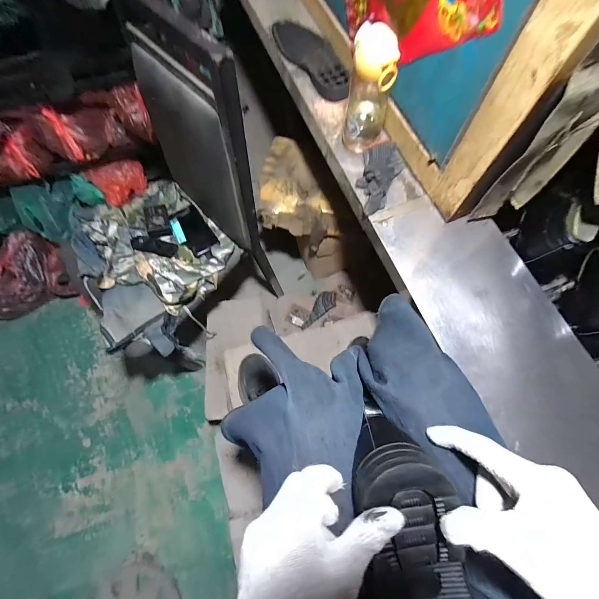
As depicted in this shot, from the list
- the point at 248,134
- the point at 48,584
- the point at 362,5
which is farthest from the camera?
the point at 248,134

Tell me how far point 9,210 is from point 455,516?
166.3 centimetres

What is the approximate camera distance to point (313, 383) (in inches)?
14.04

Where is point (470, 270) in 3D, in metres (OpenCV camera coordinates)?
(0.304, -0.052, 0.537)

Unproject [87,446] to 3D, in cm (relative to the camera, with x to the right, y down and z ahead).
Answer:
(-77.7, 53.7, 110.5)

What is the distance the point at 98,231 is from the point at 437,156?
0.843m

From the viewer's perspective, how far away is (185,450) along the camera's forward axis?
1.106 meters

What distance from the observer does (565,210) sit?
1.577ft

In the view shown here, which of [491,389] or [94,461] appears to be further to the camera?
[94,461]

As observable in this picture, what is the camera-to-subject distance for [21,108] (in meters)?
0.933

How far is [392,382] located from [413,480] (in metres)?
0.111

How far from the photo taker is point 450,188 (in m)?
0.520

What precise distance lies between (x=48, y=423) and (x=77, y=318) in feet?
1.344

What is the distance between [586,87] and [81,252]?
1.054 m

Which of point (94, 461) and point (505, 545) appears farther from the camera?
point (94, 461)

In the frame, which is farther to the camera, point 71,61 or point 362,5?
point 71,61

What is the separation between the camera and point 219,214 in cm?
81.8

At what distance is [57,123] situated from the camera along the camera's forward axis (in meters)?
0.977

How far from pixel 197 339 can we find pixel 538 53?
119.9 centimetres

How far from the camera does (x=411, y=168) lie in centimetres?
60.4

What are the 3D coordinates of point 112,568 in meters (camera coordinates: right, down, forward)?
(-0.607, 0.871, 0.980)

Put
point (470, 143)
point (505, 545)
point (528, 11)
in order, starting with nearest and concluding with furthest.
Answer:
point (505, 545) < point (528, 11) < point (470, 143)

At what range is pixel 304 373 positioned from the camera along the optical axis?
0.377 m
